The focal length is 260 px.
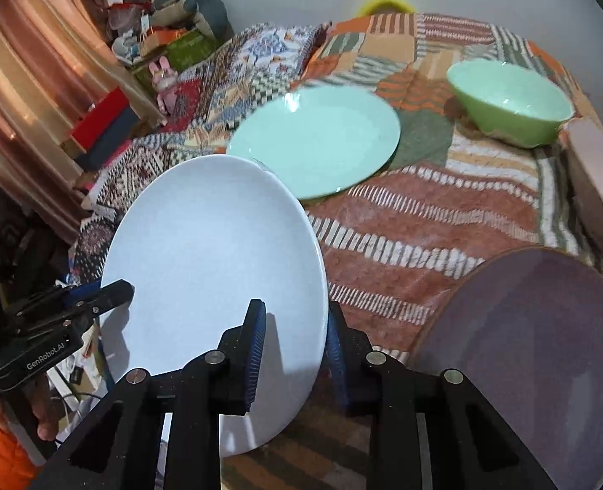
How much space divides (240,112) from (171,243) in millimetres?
419

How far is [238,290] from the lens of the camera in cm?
14.6

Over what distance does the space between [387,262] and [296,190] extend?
0.096 m

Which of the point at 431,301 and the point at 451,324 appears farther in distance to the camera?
the point at 431,301

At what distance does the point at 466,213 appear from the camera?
15.2 cm

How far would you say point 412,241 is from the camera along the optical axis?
159mm

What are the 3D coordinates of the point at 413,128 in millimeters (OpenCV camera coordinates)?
(111, -114, 220)

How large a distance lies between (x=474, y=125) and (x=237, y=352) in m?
0.278

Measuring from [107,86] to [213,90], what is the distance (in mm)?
1073

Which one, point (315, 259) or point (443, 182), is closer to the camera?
point (315, 259)

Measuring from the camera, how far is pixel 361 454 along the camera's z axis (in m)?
0.096

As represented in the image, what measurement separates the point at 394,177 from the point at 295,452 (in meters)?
0.199

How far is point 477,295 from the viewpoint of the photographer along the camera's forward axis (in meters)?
0.113

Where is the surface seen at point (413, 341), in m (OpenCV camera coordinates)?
(0.062, 0.053, 0.128)

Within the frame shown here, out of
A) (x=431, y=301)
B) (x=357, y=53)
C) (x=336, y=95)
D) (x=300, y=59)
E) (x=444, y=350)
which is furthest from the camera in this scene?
(x=300, y=59)

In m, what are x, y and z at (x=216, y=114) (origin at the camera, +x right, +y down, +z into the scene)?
(-0.208, -0.326, 0.567)

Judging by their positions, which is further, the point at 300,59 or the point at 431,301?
the point at 300,59

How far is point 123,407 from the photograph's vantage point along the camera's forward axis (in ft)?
0.158

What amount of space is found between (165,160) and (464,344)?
2.041 ft

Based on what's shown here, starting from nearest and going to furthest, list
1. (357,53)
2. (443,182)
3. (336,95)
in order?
1. (443,182)
2. (336,95)
3. (357,53)

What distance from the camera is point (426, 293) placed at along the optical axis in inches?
5.46

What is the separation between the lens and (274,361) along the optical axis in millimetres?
114

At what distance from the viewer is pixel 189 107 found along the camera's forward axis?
0.654m
